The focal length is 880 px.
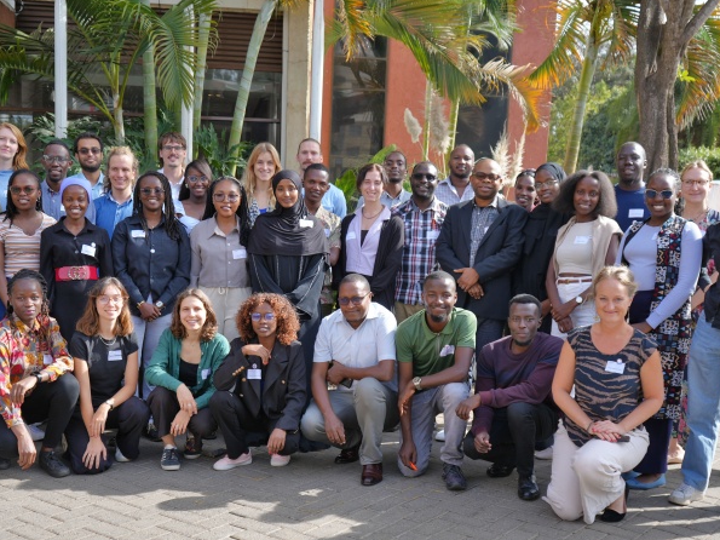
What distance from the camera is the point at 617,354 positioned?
5.05m

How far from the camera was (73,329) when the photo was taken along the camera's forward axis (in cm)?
631

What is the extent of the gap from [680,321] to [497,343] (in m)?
1.16

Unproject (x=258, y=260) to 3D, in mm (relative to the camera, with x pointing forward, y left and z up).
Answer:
(6479, 755, 67)

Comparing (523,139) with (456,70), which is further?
(523,139)

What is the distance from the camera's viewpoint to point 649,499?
5.36m

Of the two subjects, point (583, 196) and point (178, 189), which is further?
point (178, 189)

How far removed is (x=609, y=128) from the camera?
31633mm

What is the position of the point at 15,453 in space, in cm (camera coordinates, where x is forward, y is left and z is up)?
(563, 224, -119)

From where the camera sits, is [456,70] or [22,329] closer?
[22,329]

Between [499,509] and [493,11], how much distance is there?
6.32 m

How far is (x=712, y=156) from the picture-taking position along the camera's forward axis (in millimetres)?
21104

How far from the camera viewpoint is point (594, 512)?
490cm

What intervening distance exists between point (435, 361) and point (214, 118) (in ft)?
33.2

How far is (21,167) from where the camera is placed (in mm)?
7177

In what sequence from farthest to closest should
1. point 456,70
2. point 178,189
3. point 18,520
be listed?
1. point 456,70
2. point 178,189
3. point 18,520

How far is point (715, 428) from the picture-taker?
17.3 ft

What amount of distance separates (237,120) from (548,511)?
7.73m

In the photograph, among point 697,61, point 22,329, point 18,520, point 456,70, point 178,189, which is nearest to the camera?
point 18,520

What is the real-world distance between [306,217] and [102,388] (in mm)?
1960

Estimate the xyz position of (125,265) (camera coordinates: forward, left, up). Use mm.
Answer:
(6480, 1750, 31)

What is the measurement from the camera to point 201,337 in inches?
242

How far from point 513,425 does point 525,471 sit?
0.93ft
